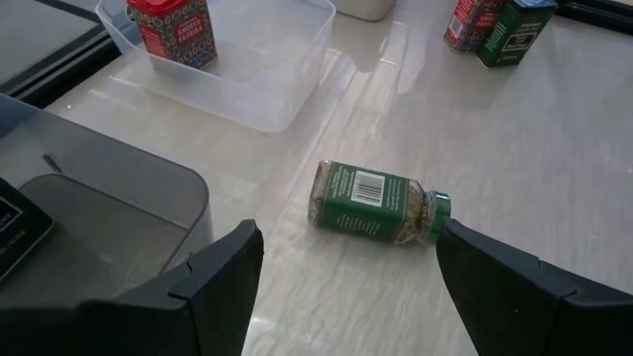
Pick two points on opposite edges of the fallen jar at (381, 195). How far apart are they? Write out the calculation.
Physical size ≈ 5.3 cm
Opposite edges: (372, 237), (387, 173)
Size in the image = √((387 - 372)² + (237 - 173)²) = 66 px
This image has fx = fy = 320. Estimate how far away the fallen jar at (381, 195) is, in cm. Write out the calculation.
Distance = focal length × physical size / size in the image = 320 × 5.3 / 66 = 25.7 cm
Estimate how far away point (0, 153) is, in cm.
25.4
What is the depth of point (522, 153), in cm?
34.3
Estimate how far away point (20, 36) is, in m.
0.374
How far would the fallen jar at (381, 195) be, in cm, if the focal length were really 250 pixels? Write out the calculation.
Distance = focal length × physical size / size in the image = 250 × 5.3 / 66 = 20.1 cm
